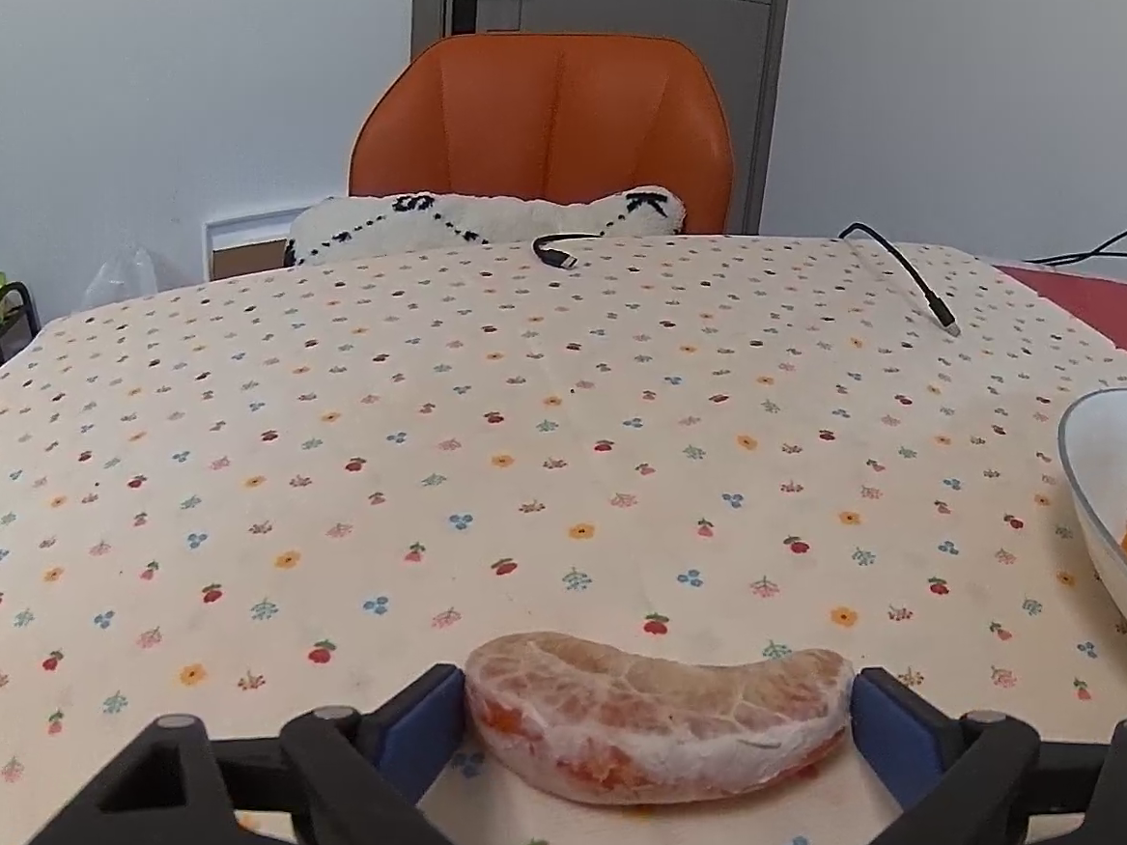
the peeled pomelo segment @ (598, 723) long side (centimetres): 8
depth order the peeled pomelo segment @ (598, 723) vs the white plate - farther: white plate
